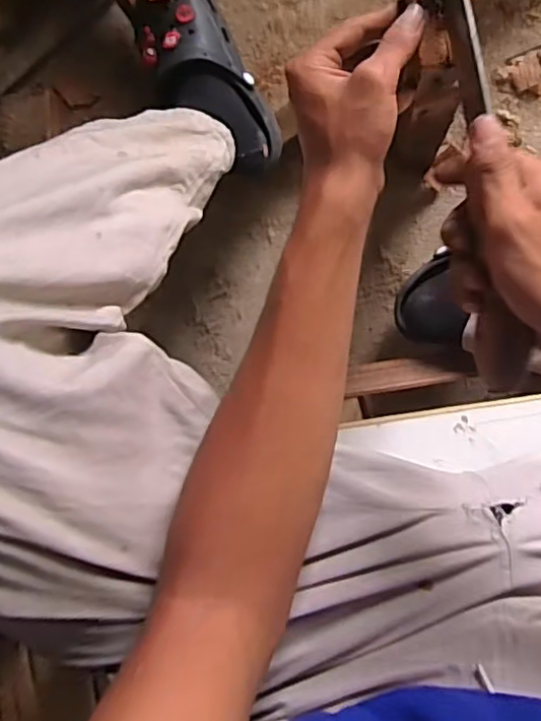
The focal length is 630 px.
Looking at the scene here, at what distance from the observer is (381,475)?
48.0 cm

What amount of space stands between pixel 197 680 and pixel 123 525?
0.329 ft

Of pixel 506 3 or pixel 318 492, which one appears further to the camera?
pixel 506 3

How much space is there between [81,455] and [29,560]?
5.3 cm

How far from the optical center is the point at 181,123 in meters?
0.59

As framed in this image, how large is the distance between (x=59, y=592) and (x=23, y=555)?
0.03 metres

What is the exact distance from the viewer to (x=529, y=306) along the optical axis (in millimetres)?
288

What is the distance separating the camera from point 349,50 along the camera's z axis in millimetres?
361

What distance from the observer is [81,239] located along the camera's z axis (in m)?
0.47

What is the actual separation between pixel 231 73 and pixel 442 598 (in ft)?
1.76

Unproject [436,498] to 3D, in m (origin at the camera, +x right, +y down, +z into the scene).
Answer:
(0.124, 0.093, 0.474)

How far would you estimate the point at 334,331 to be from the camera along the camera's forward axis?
0.38m

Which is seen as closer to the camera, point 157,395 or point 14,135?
point 157,395

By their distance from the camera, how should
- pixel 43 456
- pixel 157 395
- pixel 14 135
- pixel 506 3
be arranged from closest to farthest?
pixel 43 456 < pixel 157 395 < pixel 506 3 < pixel 14 135

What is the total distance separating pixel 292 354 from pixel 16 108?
65.6 centimetres

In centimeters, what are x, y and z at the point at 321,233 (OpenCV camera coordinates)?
(3.1, -7.6, 35.8)

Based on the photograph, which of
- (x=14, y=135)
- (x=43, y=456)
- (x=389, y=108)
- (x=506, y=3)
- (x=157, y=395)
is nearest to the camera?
(x=389, y=108)

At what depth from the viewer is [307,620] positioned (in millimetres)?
445

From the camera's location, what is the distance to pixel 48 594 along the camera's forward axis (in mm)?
401

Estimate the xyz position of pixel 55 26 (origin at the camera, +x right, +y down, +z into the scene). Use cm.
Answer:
(-29.0, -45.6, 83.5)

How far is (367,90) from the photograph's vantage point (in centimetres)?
33.1

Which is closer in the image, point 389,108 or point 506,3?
point 389,108

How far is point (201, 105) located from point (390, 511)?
1.472ft
